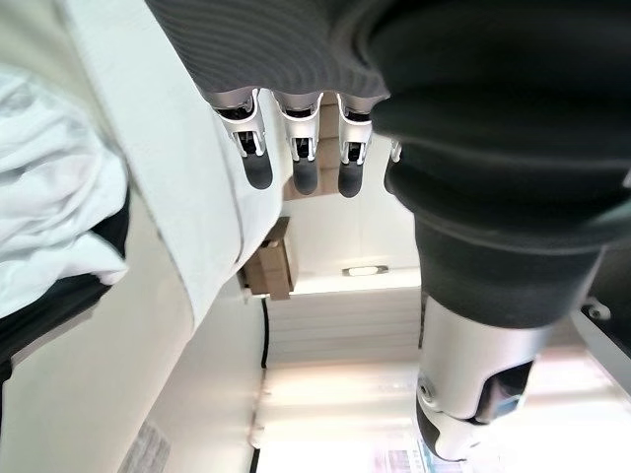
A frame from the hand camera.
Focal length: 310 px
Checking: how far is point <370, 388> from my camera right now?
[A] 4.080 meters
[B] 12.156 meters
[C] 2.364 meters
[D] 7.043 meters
[C] 2.364 meters
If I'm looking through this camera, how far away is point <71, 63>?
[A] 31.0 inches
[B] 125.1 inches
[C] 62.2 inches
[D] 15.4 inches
[D] 15.4 inches
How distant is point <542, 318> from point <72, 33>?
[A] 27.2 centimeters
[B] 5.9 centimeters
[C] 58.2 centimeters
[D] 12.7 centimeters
[C] 58.2 centimeters
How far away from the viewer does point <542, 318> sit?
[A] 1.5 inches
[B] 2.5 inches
[B] 2.5 inches
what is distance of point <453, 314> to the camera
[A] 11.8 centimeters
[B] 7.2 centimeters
[B] 7.2 centimeters
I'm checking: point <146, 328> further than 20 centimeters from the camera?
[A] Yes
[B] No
[A] Yes
